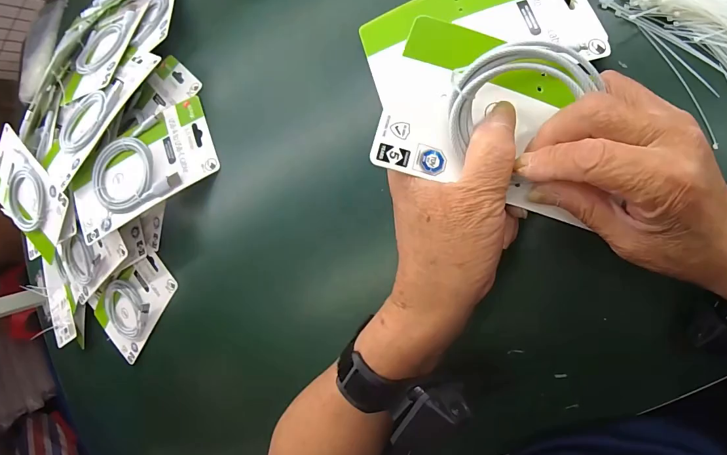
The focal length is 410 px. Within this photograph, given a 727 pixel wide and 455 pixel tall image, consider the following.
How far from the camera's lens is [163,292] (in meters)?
0.45

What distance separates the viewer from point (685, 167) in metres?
0.13

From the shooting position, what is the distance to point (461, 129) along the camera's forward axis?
0.21 metres

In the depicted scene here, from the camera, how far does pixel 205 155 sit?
406 mm

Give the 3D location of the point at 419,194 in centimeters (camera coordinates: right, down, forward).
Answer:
(2.9, -1.7, 21.3)

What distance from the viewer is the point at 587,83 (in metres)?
0.18

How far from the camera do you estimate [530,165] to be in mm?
191

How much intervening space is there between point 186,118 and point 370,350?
32.7 cm

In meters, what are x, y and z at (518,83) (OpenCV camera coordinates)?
(0.089, -0.090, 0.222)

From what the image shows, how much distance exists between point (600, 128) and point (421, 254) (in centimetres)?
11.2

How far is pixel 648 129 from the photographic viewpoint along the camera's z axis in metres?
0.15

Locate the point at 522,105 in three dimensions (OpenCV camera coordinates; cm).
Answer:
(8.8, -7.3, 21.5)

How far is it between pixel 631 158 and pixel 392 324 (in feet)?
0.51

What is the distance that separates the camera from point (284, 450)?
289mm

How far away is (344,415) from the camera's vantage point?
0.26m
